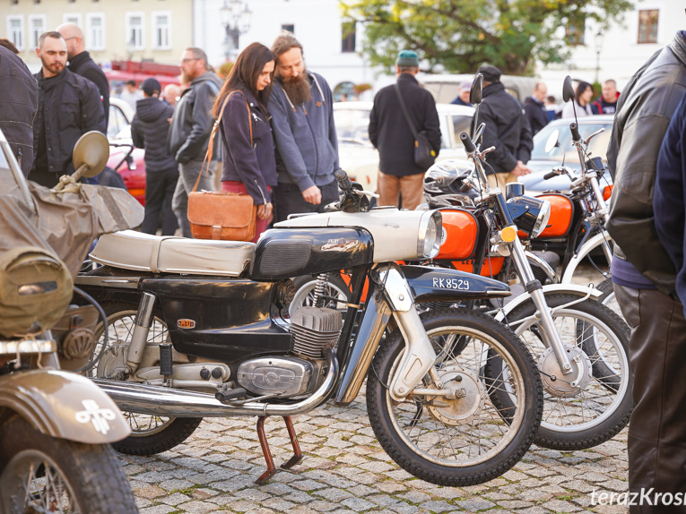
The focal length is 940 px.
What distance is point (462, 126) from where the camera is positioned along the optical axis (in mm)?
12148

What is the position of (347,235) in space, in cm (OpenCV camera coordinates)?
(2, -9, 388)

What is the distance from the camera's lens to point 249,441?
15.1ft

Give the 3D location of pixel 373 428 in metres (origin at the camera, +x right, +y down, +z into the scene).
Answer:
(0.13, 0.72, 3.92)

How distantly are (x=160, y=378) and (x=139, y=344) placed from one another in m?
0.18

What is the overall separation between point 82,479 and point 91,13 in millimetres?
56538

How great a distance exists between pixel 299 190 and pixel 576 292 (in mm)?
2384

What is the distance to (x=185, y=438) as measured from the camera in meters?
4.35

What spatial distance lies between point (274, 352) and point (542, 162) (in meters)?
7.40

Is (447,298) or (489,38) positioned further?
(489,38)

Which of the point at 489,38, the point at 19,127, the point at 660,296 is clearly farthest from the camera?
the point at 489,38

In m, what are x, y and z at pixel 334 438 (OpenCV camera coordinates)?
(-0.04, 0.90, 4.66)

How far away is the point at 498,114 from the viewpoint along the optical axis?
8876 millimetres

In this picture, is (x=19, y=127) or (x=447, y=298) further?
(x=19, y=127)

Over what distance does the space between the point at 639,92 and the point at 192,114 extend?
240 inches

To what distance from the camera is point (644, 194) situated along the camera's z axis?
111 inches

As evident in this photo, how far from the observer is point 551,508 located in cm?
376

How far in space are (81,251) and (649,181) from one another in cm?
177

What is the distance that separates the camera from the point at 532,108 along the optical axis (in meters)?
14.1

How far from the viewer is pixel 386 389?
12.7 feet

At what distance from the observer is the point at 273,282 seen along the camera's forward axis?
3978 mm

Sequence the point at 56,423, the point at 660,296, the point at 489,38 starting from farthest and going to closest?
the point at 489,38 > the point at 660,296 > the point at 56,423

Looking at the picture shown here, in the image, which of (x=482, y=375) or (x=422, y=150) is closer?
(x=482, y=375)
